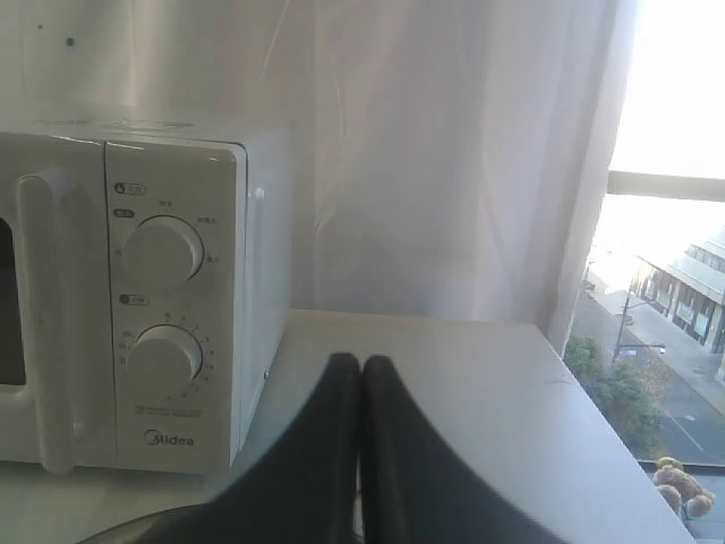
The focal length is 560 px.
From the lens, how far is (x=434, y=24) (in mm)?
679

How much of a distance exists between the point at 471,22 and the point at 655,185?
0.327 meters

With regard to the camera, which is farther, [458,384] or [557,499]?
[458,384]

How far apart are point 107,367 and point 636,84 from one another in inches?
26.94

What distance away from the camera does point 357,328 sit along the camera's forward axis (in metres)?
0.692

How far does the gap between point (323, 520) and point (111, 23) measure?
0.793 meters

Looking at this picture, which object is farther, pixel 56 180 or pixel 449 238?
pixel 449 238

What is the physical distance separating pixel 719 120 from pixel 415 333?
485mm

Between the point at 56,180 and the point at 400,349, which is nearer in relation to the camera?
the point at 56,180

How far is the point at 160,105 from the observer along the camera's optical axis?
0.722 m

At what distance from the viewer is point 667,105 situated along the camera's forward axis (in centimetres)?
72.4

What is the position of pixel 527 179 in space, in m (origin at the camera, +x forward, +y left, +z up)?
(0.726, -0.216, 0.090)

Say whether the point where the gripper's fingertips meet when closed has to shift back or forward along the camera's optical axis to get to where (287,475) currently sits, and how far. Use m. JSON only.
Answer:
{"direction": "back", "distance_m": 0.048}

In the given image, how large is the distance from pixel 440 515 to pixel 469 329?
66.1cm

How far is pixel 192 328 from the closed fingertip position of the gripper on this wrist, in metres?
0.255

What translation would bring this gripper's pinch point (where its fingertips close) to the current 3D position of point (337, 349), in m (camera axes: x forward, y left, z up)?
(0.503, 0.026, -0.081)

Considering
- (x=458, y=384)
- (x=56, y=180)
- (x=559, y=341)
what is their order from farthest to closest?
(x=559, y=341) → (x=458, y=384) → (x=56, y=180)

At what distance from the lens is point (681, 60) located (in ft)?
2.320

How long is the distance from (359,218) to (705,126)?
0.465m

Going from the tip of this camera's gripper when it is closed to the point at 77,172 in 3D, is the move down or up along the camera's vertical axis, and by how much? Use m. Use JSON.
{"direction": "up", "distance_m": 0.077}

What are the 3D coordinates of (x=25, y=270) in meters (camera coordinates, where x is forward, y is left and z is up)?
(0.337, 0.200, -0.013)

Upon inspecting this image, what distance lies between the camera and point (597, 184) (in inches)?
28.33

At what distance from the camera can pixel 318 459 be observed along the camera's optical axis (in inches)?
3.01

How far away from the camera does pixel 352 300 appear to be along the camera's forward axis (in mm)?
777

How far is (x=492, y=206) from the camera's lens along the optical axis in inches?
28.99

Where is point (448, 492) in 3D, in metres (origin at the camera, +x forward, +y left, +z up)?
(0.070, -0.011, -0.030)

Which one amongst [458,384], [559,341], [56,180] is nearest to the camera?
[56,180]
